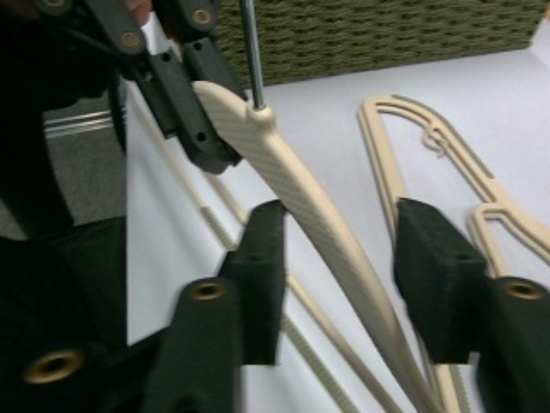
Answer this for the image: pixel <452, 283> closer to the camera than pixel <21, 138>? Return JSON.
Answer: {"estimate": true}
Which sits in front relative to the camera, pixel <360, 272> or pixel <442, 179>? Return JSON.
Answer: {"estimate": "pixel <360, 272>"}
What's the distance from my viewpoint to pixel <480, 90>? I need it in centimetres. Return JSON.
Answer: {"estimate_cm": 34.9}
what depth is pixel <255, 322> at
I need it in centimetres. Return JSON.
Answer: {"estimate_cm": 7.8}
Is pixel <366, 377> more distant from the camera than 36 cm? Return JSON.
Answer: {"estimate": false}
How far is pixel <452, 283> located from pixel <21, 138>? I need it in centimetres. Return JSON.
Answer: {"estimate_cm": 48.1}
